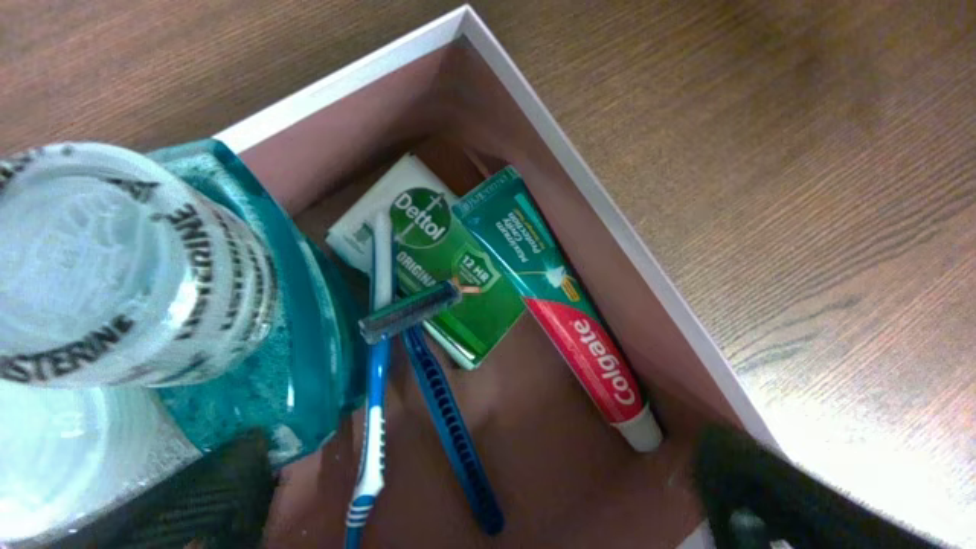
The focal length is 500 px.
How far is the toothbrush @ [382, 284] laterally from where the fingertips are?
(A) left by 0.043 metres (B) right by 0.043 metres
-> (A)
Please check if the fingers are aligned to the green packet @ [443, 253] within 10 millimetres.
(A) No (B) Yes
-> (A)
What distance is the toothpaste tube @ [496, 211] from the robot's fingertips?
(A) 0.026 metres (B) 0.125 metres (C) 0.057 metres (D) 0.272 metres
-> (B)
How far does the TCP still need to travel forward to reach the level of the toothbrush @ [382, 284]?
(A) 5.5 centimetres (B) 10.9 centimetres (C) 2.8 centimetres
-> (B)
